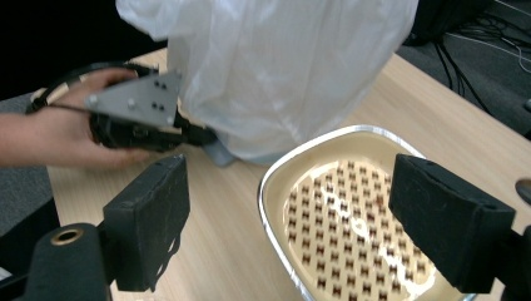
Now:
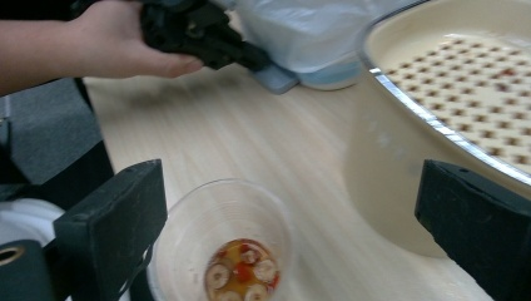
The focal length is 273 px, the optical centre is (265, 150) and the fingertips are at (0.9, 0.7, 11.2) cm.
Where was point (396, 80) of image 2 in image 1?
[296, 205]
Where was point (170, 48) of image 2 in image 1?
[118, 145]
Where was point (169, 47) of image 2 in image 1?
[116, 145]
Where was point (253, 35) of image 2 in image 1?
[198, 120]
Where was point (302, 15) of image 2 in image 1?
[233, 124]
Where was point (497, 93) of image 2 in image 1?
[367, 224]
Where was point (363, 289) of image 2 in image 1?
out of view
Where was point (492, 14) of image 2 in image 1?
[374, 148]
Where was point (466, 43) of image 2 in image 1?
[356, 167]
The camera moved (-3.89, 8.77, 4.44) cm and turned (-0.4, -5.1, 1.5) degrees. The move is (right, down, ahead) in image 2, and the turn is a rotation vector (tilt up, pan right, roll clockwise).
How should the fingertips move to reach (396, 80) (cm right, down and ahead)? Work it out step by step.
Same point in image 1: (296, 205)
Lens distortion: small
Corrected for the turn = (296, 205) rotated by (0.4, 5.1, -1.5) degrees = (322, 203)
Parallax in y = 203 - 80 = 123 px
Pixels from centre = 203 - 150 = 53 px
Depth = (focal length × move down - pixels from centre × move ahead) / parallax = (273 × 8.77 - 53 × 4.44) / 123 = (2394.21 - 235.32) / 123 = 2158.89 / 123 = 17.6 cm
Right of the camera = (x - centre x) × depth / focal length = (396 - 265) × 17.6 / 273 = 8.4 cm
Down from the camera = (y - centre y) × depth / focal length = (80 - 150) × 17.6 / 273 = -4.5 cm
Offset = (right, down, depth) - fingertips = (8.4, -4.5, 17.6) - (0.9, 0.7, 11.2) = (7.5, -5.2, 6.4) cm
Is that point where the fingertips would close? no
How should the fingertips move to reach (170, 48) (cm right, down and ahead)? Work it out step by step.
Same point in image 1: (118, 145)
Lens distortion: small
Corrected for the turn = (118, 145) rotated by (0.4, 5.1, -1.5) degrees = (148, 147)
Parallax in y = 147 - 48 = 99 px
Pixels from centre = 147 - 150 = -3 px
Depth = (focal length × move down - pixels from centre × move ahead) / parallax = (273 × 8.77 - (-3) × 4.44) / 99 = (2394.21 - (-13.32)) / 99 = 2407.53 / 99 = 24.3 cm
Right of the camera = (x - centre x) × depth / focal length = (170 - 265) × 24.3 / 273 = -8.5 cm
Down from the camera = (y - centre y) × depth / focal length = (48 - 150) × 24.3 / 273 = -9.1 cm
Offset = (right, down, depth) - fingertips = (-8.5, -9.1, 24.3) - (0.9, 0.7, 11.2) = (-9.4, -9.8, 13.1) cm
Is that point where the fingertips would close? no
